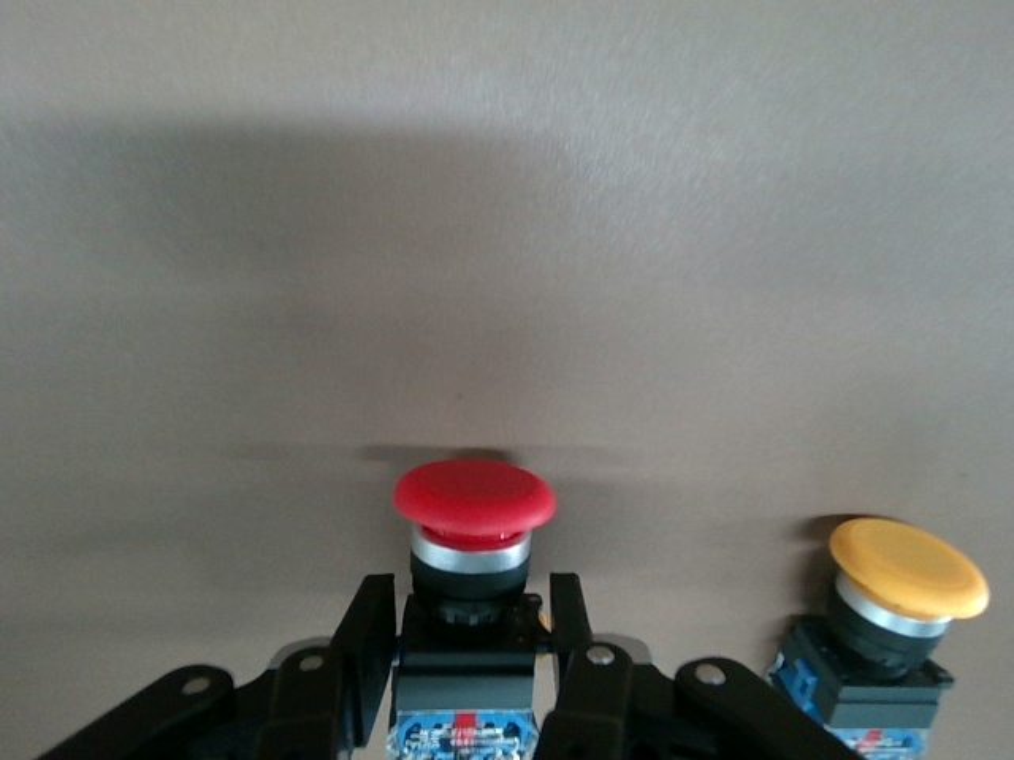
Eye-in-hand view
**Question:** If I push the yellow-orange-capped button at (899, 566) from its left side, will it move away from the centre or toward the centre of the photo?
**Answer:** away from the centre

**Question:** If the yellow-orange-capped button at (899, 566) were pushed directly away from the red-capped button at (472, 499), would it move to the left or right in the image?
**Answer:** right

